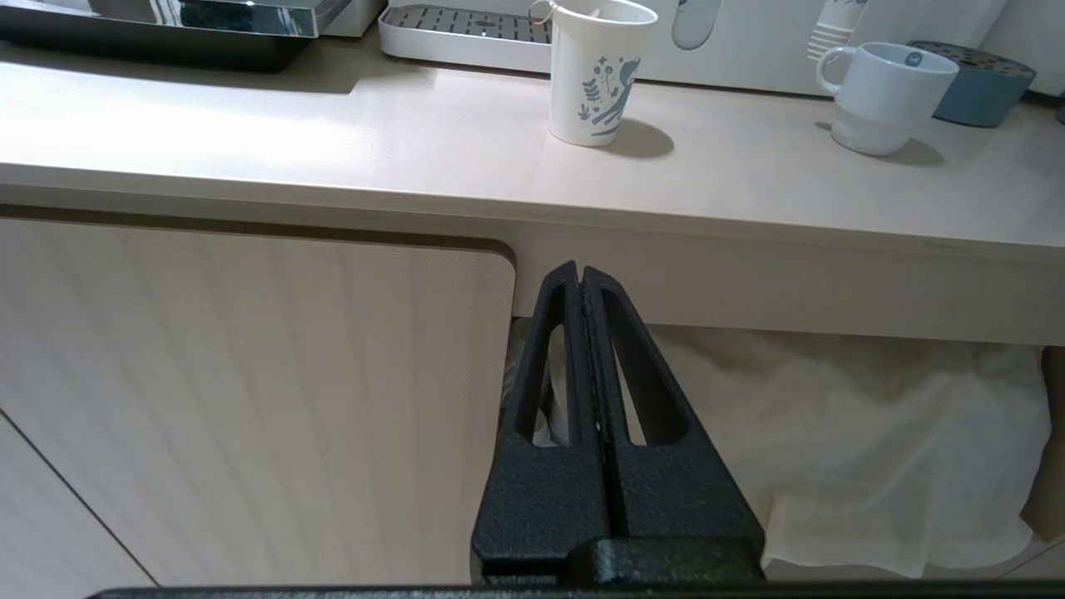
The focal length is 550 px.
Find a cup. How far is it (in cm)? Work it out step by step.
Pixel: (889, 92)
Edge pixels: (864, 153), (894, 43)
Apparent size = √((894 − 864)² + (153 − 43)²) = 114 px
Real size ≈ 9.8 cm
Distance from the camera = focal length × real size / apparent size = 550 × 9.8 / 114 = 47.3 cm
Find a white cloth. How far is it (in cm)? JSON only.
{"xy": [878, 433], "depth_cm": 69.5}
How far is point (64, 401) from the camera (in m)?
0.437
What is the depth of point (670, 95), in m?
0.519
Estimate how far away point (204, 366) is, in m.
0.418
